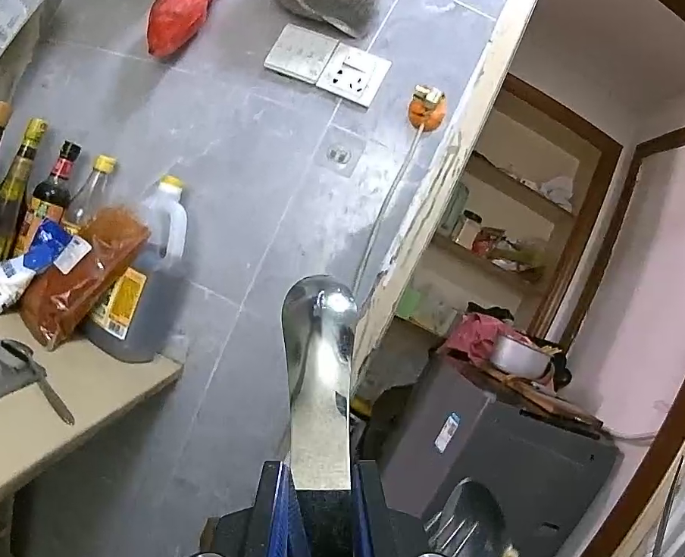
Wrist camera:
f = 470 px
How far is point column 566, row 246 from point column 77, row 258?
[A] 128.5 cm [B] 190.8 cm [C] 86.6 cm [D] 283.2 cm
[B]

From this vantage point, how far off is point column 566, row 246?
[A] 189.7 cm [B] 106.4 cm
[A]

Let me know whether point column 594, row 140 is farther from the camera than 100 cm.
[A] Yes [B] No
[A]

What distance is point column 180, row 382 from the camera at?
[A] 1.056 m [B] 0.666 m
[B]

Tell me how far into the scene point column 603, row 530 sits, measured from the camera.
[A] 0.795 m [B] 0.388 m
[A]

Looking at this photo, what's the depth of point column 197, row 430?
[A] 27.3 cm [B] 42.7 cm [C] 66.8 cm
[C]

